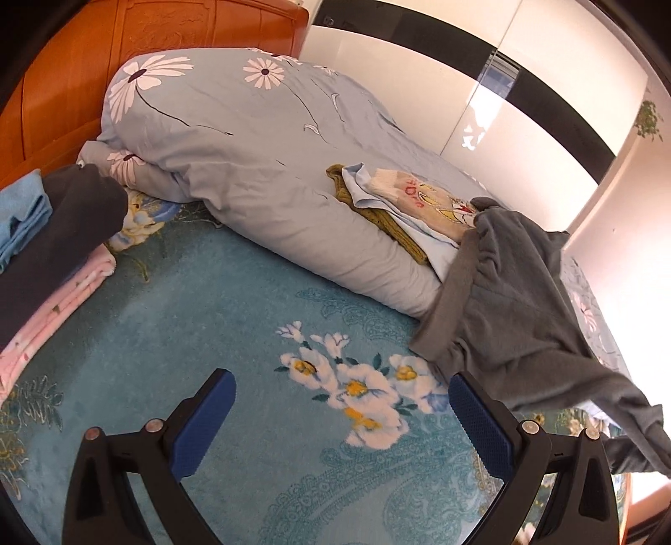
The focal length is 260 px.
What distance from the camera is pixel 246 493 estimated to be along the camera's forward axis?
0.591ft

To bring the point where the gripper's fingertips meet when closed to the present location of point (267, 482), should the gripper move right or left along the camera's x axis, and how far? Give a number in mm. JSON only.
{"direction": "left", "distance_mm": 67}

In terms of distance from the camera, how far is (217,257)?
1.121 ft

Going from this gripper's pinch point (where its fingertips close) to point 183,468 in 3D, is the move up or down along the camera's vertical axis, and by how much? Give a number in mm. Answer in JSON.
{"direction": "down", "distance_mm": 19}

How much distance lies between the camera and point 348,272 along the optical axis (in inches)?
13.74

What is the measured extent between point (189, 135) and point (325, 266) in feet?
1.054

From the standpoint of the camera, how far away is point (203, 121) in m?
0.338

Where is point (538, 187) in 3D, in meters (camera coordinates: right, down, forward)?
(1.202, -0.650, 1.108)

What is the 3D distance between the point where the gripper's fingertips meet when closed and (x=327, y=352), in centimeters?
18.2

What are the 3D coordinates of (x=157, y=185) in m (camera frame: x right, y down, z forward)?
(-0.325, -0.197, 0.351)

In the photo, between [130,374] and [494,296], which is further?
[494,296]

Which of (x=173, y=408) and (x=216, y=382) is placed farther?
(x=173, y=408)

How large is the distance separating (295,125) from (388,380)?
0.667 m

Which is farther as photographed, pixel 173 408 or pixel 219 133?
pixel 219 133

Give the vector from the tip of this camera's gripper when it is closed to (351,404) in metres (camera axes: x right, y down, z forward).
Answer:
(0.015, 0.087, 0.144)

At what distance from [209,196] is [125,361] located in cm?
25.7

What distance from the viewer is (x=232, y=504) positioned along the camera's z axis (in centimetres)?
16.7

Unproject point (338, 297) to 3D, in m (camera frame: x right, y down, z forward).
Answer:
(0.000, 0.003, 0.364)

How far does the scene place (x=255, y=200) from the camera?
13.24 inches

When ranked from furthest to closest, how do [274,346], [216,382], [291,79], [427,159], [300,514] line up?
1. [427,159]
2. [291,79]
3. [274,346]
4. [300,514]
5. [216,382]

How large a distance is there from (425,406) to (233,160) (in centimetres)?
44.2

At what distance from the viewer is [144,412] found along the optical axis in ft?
0.622

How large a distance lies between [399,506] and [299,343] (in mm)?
225

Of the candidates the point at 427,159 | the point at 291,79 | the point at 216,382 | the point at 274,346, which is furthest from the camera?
the point at 427,159

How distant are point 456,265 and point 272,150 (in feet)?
1.388

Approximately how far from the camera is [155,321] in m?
0.254

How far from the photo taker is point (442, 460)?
0.249 meters
